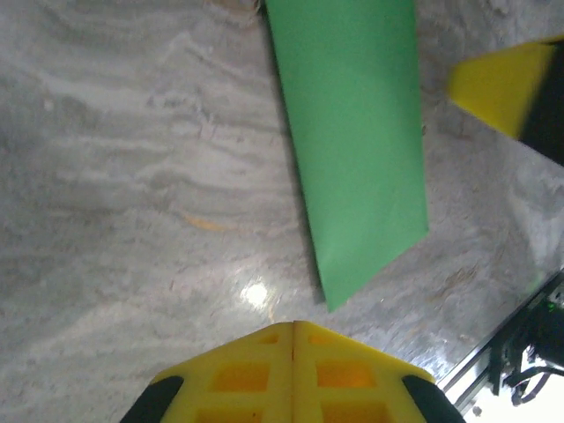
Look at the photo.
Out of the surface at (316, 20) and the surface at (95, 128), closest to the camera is the surface at (95, 128).
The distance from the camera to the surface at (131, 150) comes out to 109 mm.
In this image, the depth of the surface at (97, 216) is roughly 106 mm.
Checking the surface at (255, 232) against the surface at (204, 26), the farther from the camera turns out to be the surface at (255, 232).
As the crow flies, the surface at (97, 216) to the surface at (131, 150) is 23 mm.
